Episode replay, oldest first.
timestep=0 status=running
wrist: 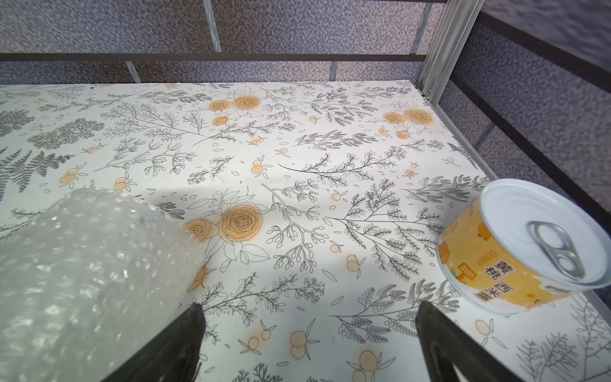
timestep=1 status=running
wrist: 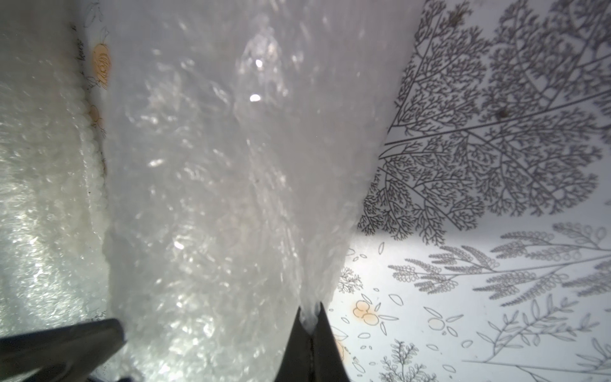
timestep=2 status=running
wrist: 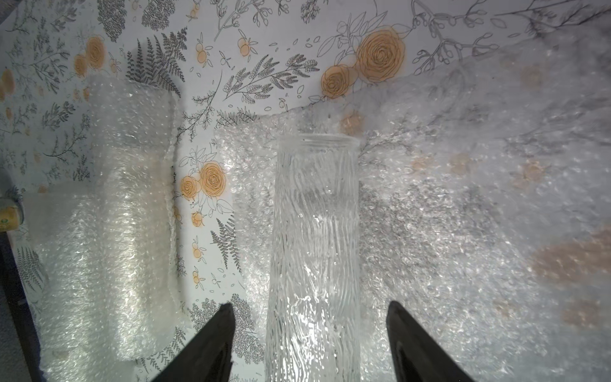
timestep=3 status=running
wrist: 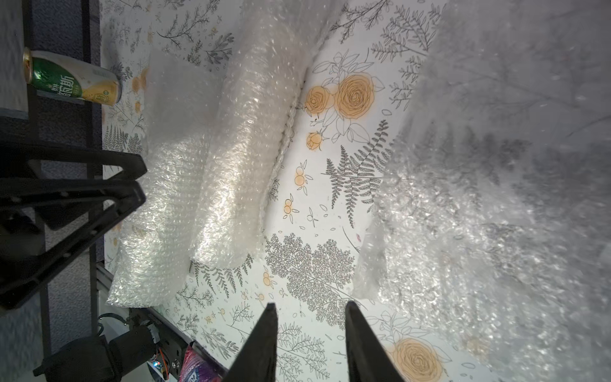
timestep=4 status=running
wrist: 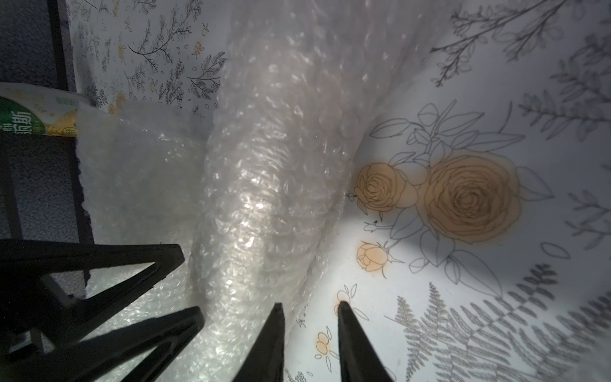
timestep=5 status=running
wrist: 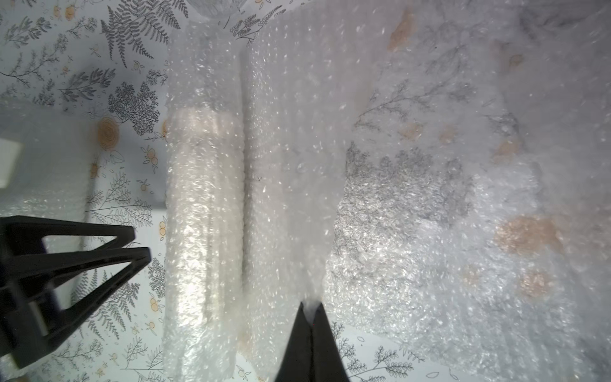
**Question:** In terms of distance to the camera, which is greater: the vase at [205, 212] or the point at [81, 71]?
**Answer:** The point at [81, 71].

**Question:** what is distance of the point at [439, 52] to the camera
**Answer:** About 7.3 inches.

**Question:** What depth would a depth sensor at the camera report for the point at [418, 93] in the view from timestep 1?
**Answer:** About 3.8 inches.

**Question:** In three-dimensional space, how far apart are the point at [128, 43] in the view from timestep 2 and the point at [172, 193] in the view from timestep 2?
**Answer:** About 7.6 inches.

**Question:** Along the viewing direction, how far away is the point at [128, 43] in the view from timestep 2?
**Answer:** About 11.0 inches.

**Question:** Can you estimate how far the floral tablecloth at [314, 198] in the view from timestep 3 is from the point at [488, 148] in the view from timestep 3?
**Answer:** About 6.1 inches.

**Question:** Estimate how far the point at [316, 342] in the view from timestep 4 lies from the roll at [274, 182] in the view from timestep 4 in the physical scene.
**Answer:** About 5.1 inches.

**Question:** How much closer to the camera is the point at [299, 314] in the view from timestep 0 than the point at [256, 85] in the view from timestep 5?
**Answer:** 2.8 inches.

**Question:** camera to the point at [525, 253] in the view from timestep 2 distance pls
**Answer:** About 6.5 inches.

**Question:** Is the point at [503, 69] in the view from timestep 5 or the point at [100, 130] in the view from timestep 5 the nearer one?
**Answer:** The point at [503, 69] in the view from timestep 5.

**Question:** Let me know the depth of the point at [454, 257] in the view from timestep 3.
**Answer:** About 6.9 inches.

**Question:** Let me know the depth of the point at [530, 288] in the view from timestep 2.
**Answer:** About 6.5 inches.

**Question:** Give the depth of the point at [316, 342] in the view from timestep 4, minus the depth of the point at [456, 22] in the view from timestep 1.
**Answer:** 2.9 inches.

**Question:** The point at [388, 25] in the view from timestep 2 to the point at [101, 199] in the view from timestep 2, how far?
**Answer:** About 12.9 inches.

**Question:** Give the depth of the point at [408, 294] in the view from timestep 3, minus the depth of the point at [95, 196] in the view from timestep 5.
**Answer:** -4.0 inches.

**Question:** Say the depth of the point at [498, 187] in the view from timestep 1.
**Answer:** About 3.8 inches.

